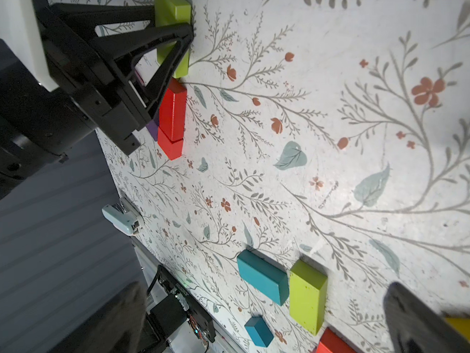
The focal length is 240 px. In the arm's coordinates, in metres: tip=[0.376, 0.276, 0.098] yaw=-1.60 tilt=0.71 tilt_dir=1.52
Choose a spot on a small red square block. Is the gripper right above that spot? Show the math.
Small red square block: at (171, 147)
Spot straight below the gripper: (359, 193)
Error right in the image ≈ -0.212 m
Error up in the image ≈ -0.026 m (measured parallel to the ground, though from here the point appears above the landing spot)
Image right, in the arm's axes = (cos(yaw), sin(yaw)) = (cos(-1.60), sin(-1.60)) = (-0.029, -1.000)
Image up, in the arm's axes = (-sin(yaw), cos(yaw)) = (1.000, -0.029)
Move = error right × image right + error up × image up = -0.212 × (-0.029, -1.000) + (-0.026) × (1.000, -0.029) = (-0.020, 0.213) m
New position = tip + move = (0.376, 0.276) + (-0.020, 0.213) = (0.356, 0.489) m
Length of the move = √((-0.020)² + 0.213²) = 0.214 m
Lined up (within 0.02 m)? 0.214 ≥ 0.02, so no
